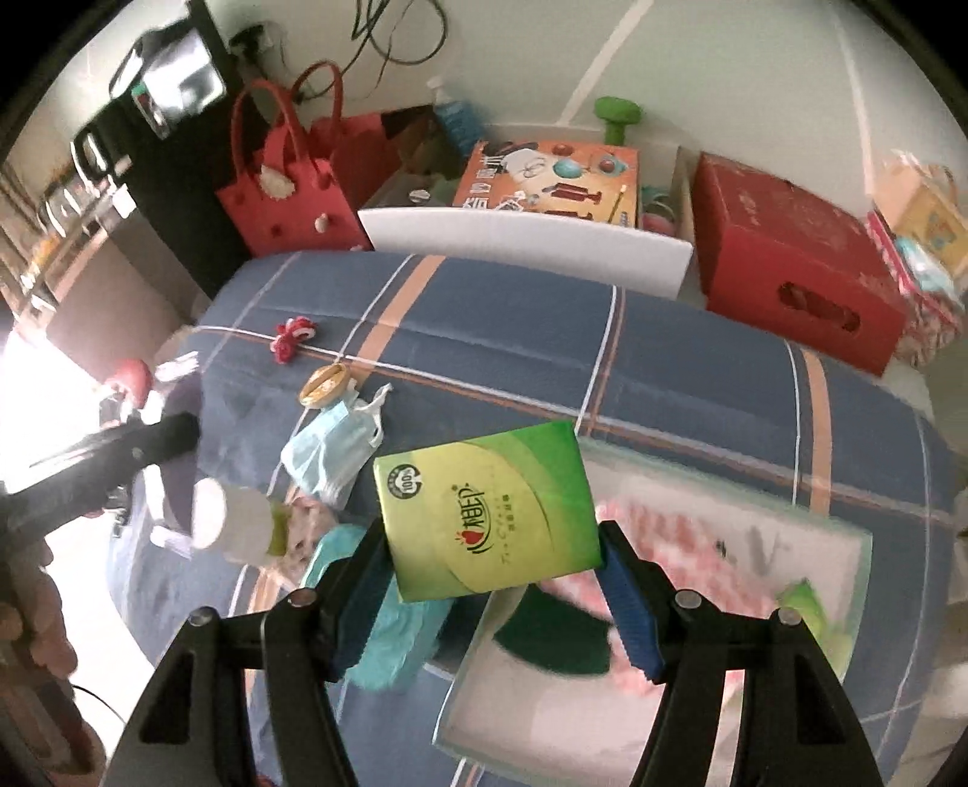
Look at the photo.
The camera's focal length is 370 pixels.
I need the width of the green tissue pack.

6.2 cm

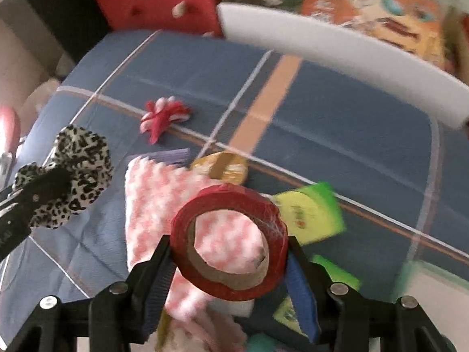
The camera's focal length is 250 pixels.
I need the width of the red tape roll.

5.3 cm

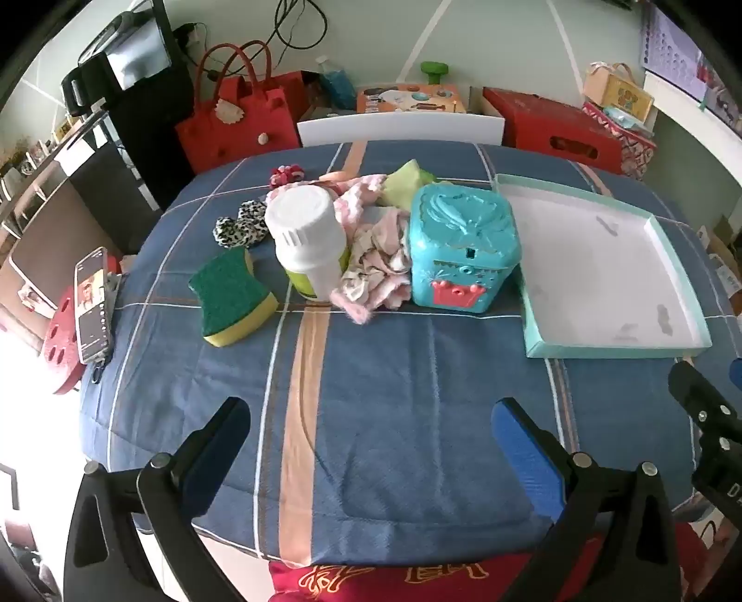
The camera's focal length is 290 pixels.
I need the width of the white bottle.

5.7 cm

